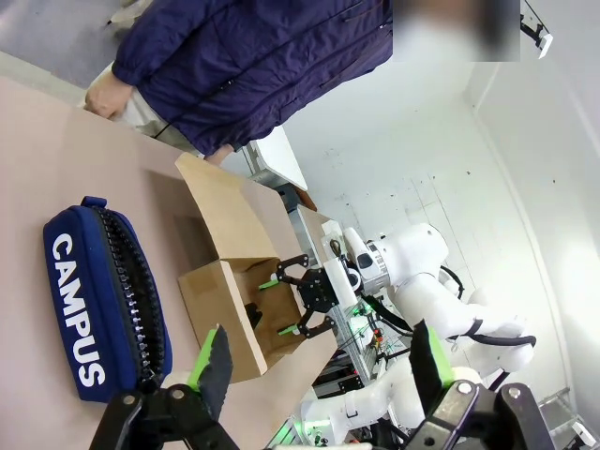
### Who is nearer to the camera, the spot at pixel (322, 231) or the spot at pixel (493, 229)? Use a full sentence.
Comparing how far the spot at pixel (322, 231) and the spot at pixel (493, 229) are from the camera, the nearer is the spot at pixel (322, 231).

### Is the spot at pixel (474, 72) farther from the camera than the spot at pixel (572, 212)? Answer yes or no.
Yes

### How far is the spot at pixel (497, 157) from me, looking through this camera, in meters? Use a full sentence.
In this image, the depth of the spot at pixel (497, 157) is roughly 3.11 metres.

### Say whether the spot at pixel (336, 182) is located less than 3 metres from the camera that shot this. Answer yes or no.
No

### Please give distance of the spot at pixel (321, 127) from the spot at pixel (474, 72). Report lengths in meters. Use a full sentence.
The spot at pixel (321, 127) and the spot at pixel (474, 72) are 1.61 metres apart.

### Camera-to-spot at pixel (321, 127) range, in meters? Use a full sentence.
The distance between the lens and the spot at pixel (321, 127) is 2.93 metres.

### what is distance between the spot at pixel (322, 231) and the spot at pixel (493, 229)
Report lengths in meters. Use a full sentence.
The direct distance between the spot at pixel (322, 231) and the spot at pixel (493, 229) works out to 1.98 metres.

